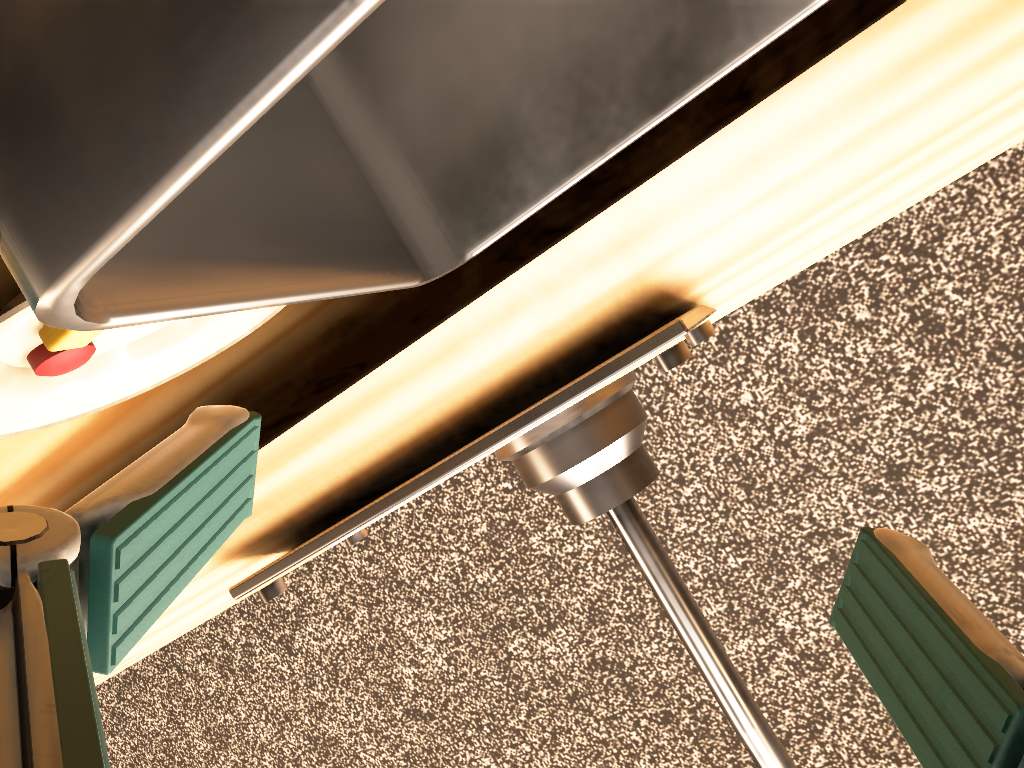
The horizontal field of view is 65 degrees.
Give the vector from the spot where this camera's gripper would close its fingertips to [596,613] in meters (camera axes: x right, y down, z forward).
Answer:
(0.139, 0.371, 1.227)

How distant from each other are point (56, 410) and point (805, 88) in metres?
0.312

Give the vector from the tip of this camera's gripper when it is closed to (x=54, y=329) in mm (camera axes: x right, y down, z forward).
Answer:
(-163, -49, 100)

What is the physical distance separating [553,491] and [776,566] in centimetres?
83.0

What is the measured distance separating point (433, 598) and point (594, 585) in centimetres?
32.2

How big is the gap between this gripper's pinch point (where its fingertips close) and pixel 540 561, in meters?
1.281

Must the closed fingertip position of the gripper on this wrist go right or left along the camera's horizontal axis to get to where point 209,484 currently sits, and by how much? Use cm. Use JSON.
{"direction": "left", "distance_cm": 6.4}

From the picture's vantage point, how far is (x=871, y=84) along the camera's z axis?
0.280 m

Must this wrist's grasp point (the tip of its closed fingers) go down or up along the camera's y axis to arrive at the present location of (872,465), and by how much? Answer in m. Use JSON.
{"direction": "down", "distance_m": 0.091}

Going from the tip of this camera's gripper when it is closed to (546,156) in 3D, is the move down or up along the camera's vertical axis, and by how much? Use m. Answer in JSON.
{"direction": "up", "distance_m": 0.071}

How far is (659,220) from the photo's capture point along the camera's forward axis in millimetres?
313

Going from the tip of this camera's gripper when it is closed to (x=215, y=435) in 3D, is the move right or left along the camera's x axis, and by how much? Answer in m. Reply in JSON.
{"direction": "left", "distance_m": 0.065}

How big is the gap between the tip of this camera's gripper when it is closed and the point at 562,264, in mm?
173

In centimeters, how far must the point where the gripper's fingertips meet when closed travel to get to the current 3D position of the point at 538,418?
20.0

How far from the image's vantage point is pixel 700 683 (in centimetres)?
135.1

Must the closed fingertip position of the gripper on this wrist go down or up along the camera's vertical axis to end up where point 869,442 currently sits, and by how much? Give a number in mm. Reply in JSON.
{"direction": "down", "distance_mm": 56}

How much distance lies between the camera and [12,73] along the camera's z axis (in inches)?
2.60

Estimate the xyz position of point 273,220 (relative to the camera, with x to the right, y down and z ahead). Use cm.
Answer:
(-3.4, -2.3, 11.5)

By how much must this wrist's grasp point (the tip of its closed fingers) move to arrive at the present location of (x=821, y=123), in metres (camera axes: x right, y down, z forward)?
(0.104, -0.125, 0.120)

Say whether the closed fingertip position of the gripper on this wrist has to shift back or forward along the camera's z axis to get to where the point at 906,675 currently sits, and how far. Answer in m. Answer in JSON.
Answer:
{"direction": "back", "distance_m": 0.025}
